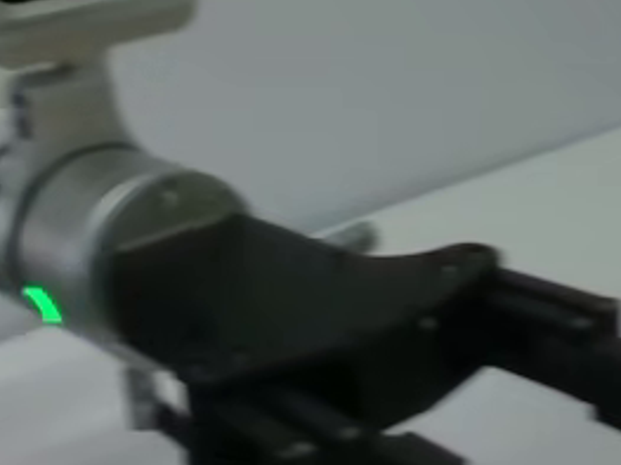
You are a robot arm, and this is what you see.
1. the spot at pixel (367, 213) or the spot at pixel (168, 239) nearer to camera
spot at pixel (168, 239)
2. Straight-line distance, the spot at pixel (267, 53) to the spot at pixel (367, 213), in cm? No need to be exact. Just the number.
12
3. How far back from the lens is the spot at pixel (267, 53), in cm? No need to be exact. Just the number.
87
